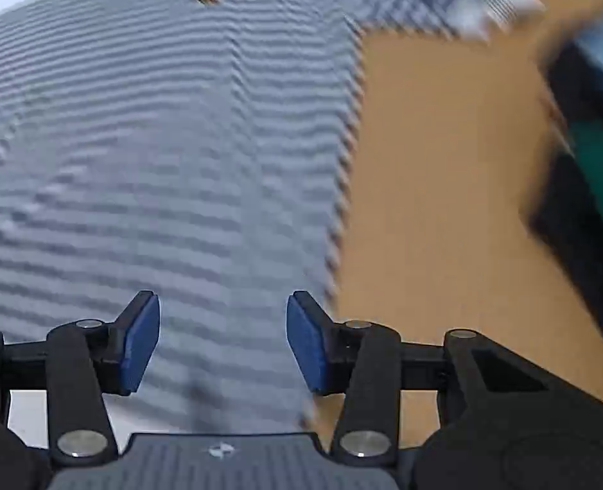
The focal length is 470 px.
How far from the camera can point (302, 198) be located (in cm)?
25.5

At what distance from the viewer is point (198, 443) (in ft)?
0.19

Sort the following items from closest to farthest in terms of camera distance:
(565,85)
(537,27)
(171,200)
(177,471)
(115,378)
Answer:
(177,471)
(115,378)
(565,85)
(171,200)
(537,27)

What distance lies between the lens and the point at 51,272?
245mm

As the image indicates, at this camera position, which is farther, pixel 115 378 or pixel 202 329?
pixel 202 329

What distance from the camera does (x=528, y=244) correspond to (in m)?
0.23

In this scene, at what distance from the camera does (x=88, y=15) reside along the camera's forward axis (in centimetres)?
38.9

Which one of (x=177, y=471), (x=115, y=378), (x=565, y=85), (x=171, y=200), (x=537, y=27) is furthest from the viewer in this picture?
(x=537, y=27)

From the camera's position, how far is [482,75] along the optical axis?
298 mm

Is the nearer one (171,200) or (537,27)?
(171,200)

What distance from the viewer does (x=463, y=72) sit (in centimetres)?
30.1

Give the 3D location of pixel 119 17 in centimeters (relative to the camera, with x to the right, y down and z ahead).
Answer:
(-15.9, -20.4, 37.5)

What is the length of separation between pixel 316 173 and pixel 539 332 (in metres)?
0.15

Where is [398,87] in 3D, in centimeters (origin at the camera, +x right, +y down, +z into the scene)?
(6.5, -10.0, 29.7)

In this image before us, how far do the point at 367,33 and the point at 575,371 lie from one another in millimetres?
264

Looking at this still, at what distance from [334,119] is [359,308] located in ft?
0.39

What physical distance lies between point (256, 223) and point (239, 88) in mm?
107

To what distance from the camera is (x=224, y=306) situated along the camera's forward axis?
0.752 feet

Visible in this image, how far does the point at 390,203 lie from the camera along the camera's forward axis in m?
0.25

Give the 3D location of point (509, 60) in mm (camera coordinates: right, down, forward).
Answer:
(154, -125, 304)

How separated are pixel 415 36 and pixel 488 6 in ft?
0.22

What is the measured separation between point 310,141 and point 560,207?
145 millimetres

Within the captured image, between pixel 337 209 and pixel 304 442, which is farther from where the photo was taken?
pixel 337 209
